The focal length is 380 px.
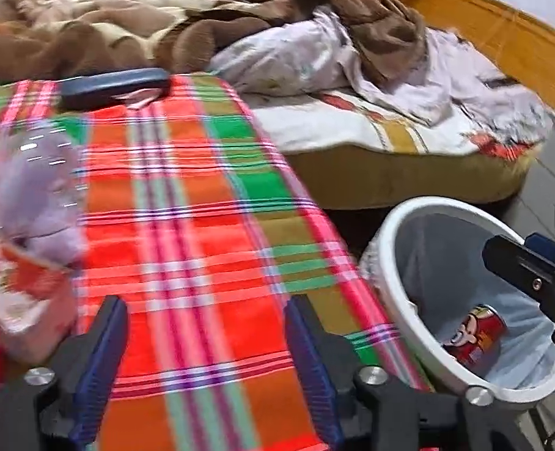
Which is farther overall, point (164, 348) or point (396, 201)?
point (396, 201)

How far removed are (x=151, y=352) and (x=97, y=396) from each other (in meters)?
0.135

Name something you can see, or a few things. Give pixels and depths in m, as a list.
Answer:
- pale plastic bag [42,189]: 0.164 m
- long dark blue case [117,87]: 0.393 m
- red cartoon-printed snack packet [474,333]: 0.353 m

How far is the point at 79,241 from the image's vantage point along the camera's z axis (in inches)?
8.95

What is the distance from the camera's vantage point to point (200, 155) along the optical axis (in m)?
0.361

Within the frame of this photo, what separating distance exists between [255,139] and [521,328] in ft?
1.212

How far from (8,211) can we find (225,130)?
0.281 meters

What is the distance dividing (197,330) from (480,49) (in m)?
1.747

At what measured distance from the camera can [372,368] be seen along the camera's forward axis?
0.084 metres

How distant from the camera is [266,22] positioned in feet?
2.594

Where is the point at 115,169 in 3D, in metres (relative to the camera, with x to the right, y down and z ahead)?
(-0.145, -0.050, 0.314)

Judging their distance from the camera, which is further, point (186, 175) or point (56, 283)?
point (186, 175)

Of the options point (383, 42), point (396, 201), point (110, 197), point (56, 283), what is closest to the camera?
point (56, 283)

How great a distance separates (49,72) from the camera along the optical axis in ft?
1.608

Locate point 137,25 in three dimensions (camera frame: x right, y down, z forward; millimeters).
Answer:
(-305, -461, 732)

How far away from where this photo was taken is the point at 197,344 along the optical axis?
0.214 meters

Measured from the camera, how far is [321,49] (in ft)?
2.645

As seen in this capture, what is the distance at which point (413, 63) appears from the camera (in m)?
1.000
